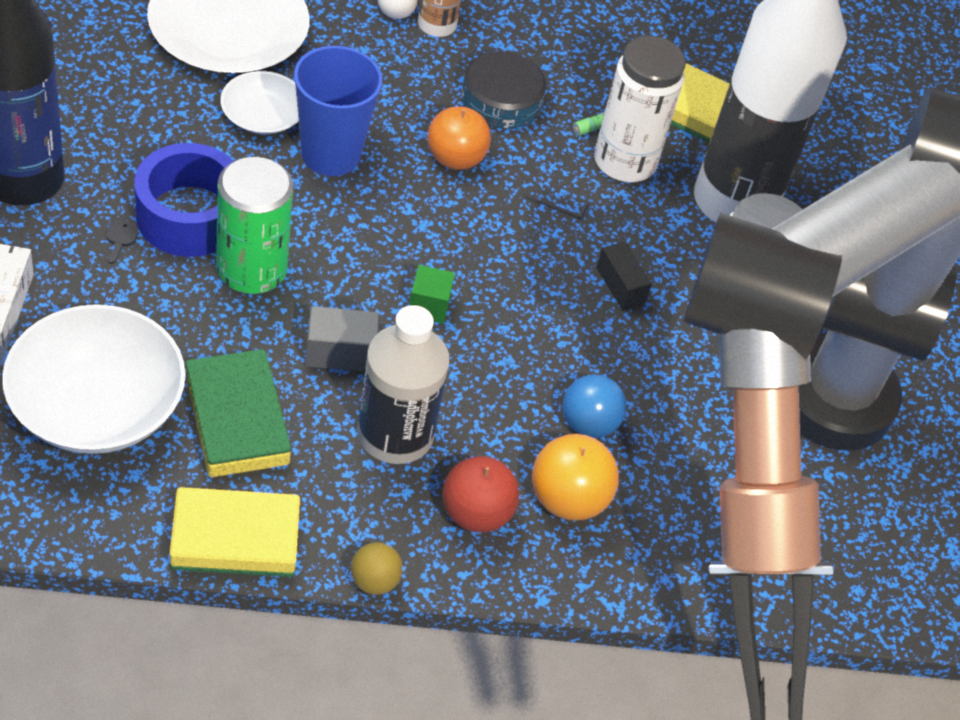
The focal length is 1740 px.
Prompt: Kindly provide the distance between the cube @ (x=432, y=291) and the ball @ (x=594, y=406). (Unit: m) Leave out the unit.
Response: 0.19

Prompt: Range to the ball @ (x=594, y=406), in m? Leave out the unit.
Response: 1.53

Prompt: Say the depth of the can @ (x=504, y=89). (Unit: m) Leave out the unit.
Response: 1.78

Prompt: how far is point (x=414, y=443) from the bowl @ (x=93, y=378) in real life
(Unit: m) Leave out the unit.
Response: 0.29

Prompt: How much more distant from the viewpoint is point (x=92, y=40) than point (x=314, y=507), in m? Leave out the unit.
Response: 0.30

